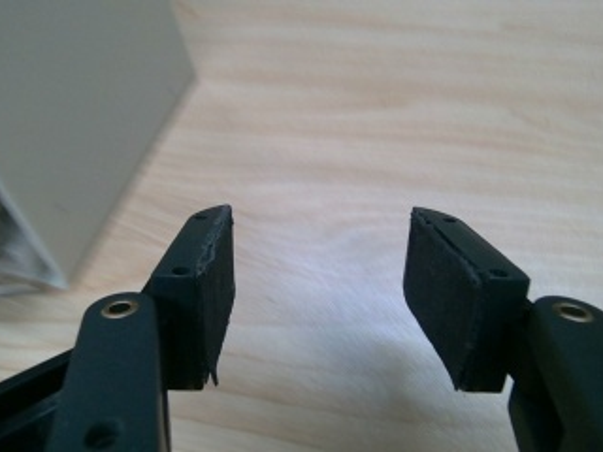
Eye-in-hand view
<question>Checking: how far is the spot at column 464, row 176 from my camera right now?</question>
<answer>I'd estimate 16.2 cm.</answer>
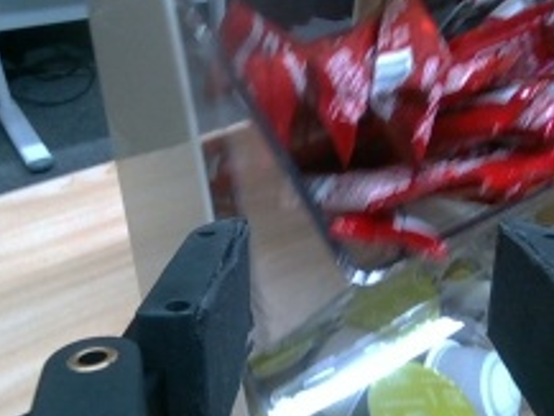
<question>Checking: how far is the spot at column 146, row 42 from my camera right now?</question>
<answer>I'd estimate 16.0 cm.</answer>
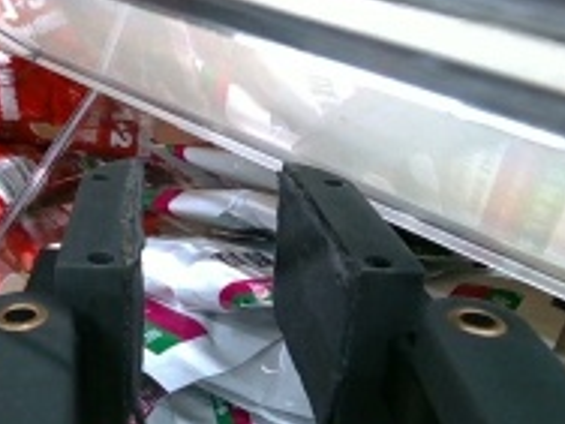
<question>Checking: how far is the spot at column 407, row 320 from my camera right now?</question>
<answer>I'd estimate 7.8 cm.</answer>
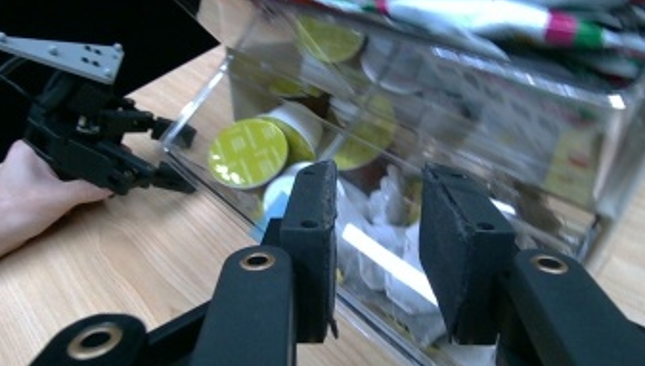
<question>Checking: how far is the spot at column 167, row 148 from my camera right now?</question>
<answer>I'd estimate 30.1 cm.</answer>
